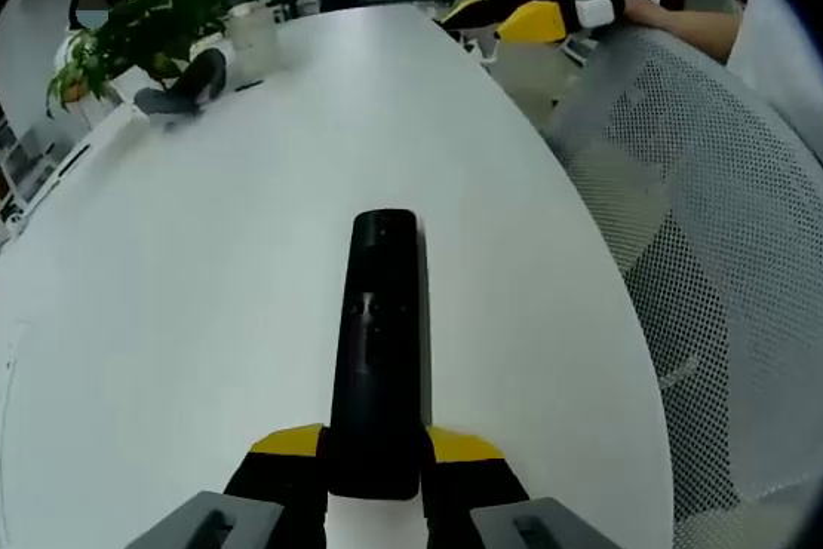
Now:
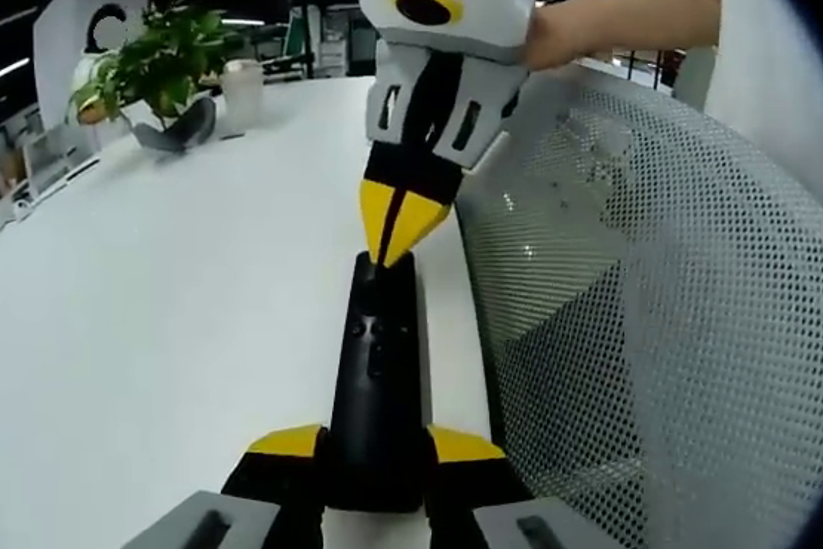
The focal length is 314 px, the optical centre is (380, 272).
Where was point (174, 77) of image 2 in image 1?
[168, 35]
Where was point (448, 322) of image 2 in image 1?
[596, 269]
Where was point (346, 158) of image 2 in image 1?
[405, 94]
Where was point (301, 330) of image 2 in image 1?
[476, 296]
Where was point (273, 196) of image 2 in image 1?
[350, 143]
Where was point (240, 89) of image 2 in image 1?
[251, 33]
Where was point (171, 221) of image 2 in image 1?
[226, 190]
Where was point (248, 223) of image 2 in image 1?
[338, 177]
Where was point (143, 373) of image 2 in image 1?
[292, 393]
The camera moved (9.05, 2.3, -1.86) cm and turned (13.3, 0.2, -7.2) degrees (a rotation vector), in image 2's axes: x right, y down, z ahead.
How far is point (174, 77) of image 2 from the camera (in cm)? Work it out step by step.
Same point in image 1: (168, 35)
Lens distortion: too large to triangulate
Depth: about 40.7 cm
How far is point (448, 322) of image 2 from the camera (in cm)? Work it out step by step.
Same point in image 1: (596, 269)
Lens distortion: too large to triangulate
Depth: about 17.3 cm
